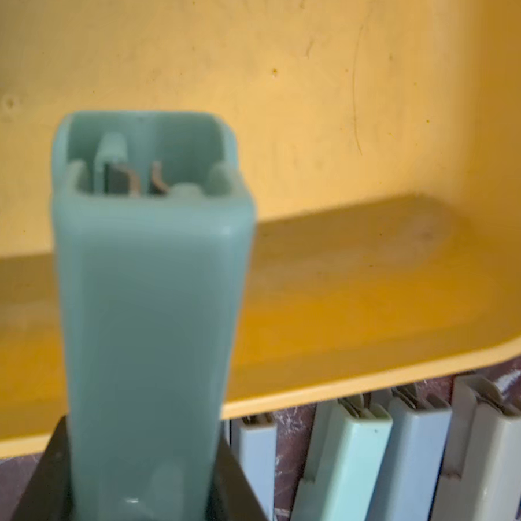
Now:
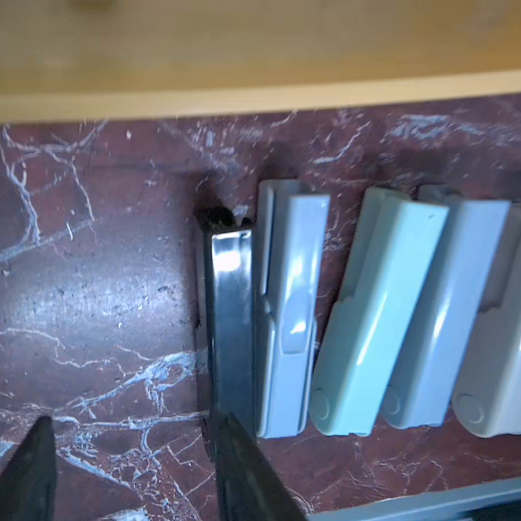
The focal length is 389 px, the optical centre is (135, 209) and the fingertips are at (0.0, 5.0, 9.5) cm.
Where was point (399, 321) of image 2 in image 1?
[355, 517]
